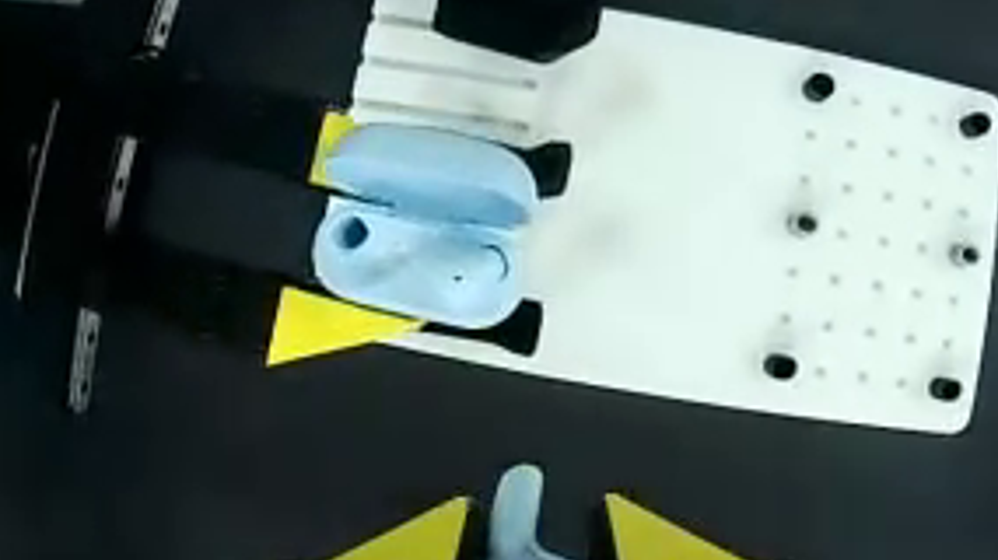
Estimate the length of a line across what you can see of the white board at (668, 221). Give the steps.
Actual span: about 15.5 cm
Edge pixels: (640, 390), (700, 31)
Span in the image = sqrt((700 - 640)^2 + (390 - 31)^2) = 364 px
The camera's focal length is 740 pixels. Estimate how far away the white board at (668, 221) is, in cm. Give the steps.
Depth = focal length * actual span / span in the image = 740 * 15.5 / 364 = 31.5 cm
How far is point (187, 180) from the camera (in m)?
0.319
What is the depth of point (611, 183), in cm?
30.6
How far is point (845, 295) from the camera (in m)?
0.299
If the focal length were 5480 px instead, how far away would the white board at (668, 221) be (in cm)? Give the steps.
Depth = focal length * actual span / span in the image = 5480 * 15.5 / 364 = 233.4 cm
